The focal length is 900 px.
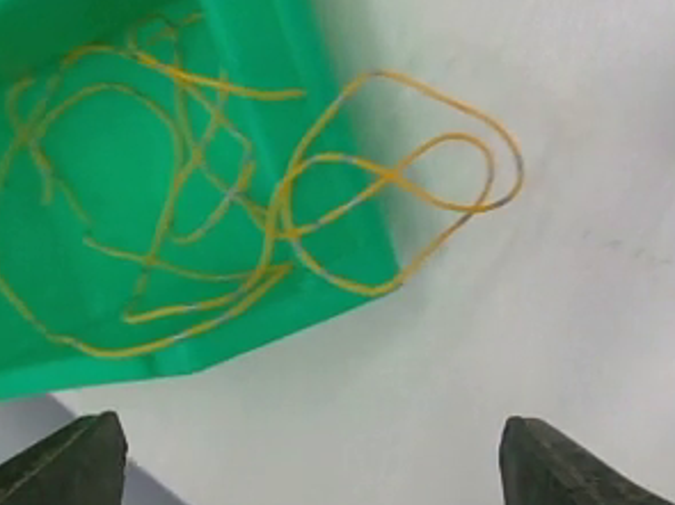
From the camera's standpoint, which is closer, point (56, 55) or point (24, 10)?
point (24, 10)

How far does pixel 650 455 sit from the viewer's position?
0.859 feet

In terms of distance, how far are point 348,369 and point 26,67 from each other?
0.529ft

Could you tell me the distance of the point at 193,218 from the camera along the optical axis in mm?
332

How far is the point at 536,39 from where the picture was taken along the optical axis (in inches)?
9.74

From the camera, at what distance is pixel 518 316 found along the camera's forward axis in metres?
0.274

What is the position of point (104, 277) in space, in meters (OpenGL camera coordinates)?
(-0.095, -0.011, -0.366)

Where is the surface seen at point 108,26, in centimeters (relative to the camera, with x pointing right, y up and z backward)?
(-7.8, 7.6, -31.2)

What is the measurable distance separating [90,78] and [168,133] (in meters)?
0.040

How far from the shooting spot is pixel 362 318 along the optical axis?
1.011 feet

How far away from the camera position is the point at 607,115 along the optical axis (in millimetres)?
242

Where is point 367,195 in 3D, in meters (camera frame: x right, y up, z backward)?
(0.008, 0.015, -0.237)

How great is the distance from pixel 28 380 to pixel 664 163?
0.208m

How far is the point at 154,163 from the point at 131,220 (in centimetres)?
2.8

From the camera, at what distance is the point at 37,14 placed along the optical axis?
268 mm

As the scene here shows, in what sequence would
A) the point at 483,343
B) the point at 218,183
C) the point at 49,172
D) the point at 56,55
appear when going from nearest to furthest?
the point at 483,343
the point at 218,183
the point at 56,55
the point at 49,172

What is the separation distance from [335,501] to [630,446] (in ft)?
0.408

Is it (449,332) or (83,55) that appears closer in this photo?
(449,332)

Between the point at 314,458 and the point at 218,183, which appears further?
the point at 314,458

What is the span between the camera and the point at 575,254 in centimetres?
25.8

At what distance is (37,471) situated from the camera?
0.111 m

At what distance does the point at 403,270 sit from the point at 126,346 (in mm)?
91

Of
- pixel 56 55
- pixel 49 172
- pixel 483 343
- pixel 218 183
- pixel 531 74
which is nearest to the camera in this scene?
pixel 531 74
